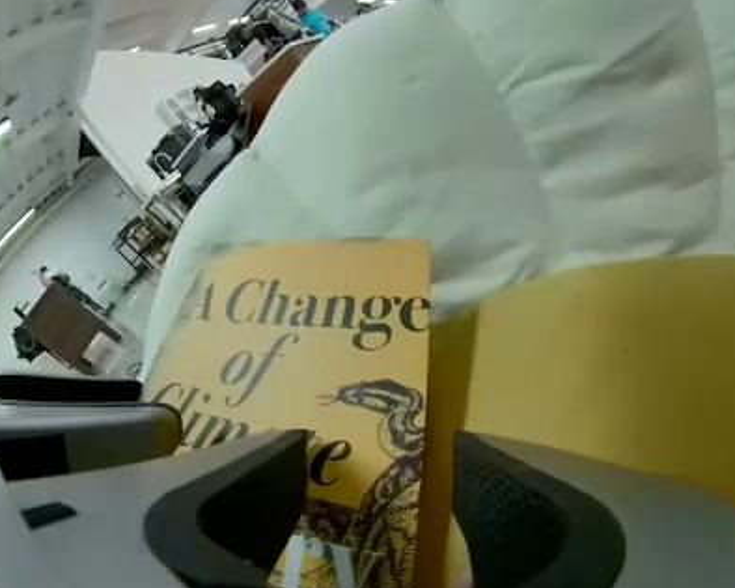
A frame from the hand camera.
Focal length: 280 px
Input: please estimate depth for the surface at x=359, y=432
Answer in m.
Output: 0.119 metres.
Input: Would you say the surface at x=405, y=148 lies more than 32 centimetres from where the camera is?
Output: Nope.
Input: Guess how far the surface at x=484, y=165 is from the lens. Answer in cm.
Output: 19.4 centimetres.
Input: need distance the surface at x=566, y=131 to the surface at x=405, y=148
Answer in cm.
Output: 12.4 centimetres.
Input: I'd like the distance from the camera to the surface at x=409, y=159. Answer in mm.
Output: 206 millimetres.
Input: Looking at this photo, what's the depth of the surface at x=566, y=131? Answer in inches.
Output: 6.5 inches.
